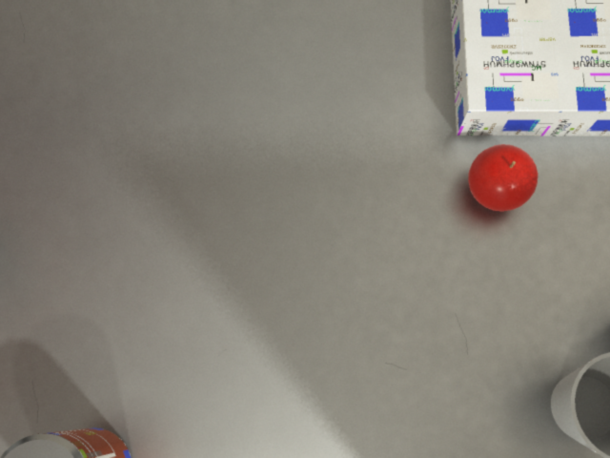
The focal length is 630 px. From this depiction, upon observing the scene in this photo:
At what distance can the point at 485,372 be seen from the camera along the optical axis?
1.859 ft

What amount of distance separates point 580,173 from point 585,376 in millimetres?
194

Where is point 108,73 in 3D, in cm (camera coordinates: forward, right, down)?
(66.4, -20.7, -16.3)

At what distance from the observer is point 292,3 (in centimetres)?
67.7

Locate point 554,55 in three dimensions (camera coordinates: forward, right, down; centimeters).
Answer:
(58.4, 23.2, -16.1)

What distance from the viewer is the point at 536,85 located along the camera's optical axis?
22.73 inches

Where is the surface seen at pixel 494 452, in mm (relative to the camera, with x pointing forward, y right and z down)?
(549, 165, 195)

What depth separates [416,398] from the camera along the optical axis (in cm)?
56.4

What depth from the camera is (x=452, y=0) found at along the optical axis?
65.8 cm

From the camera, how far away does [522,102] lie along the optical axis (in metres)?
0.573

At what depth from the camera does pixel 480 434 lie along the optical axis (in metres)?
0.553

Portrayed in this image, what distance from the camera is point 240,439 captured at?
1.841ft

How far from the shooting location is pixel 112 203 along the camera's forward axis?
62.6 centimetres
